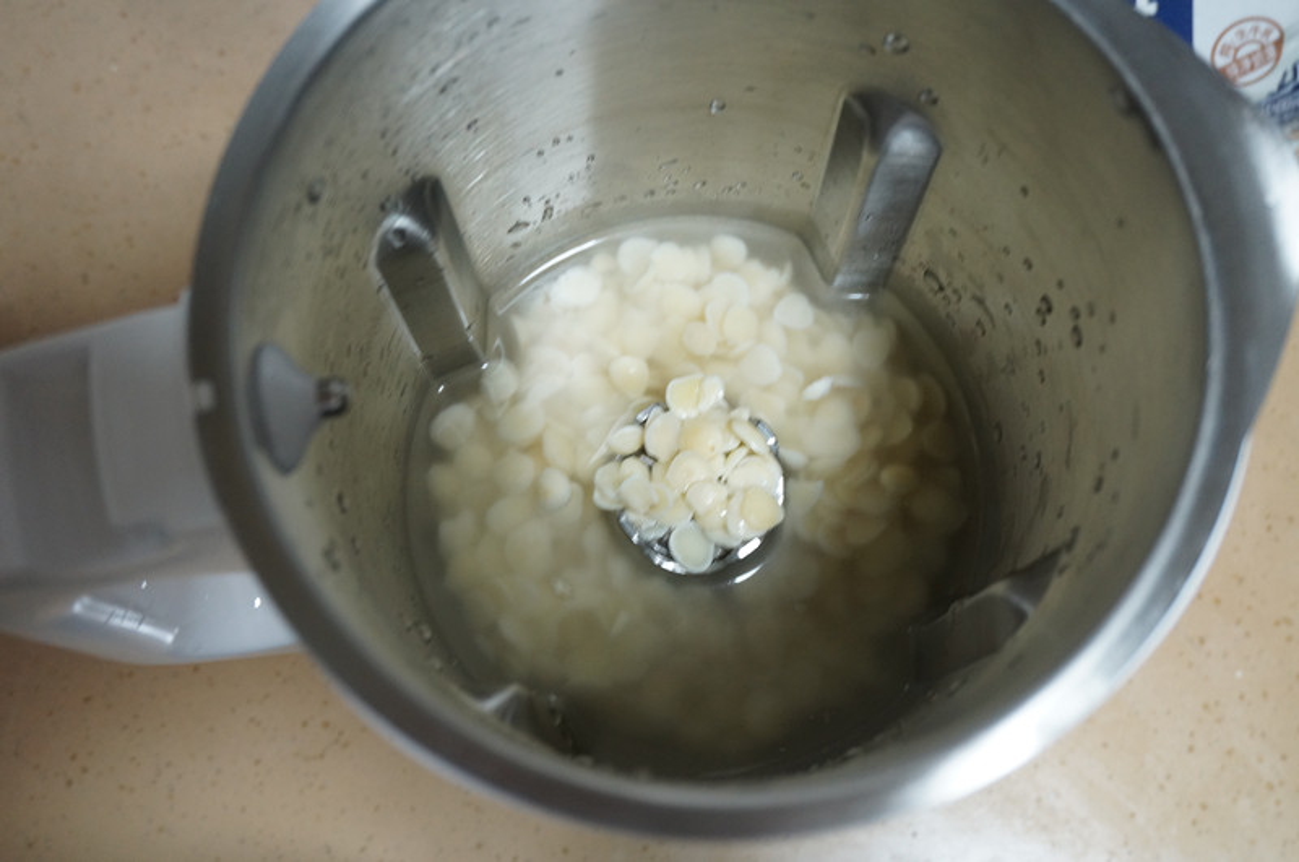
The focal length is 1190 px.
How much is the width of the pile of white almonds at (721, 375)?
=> 12.0 cm
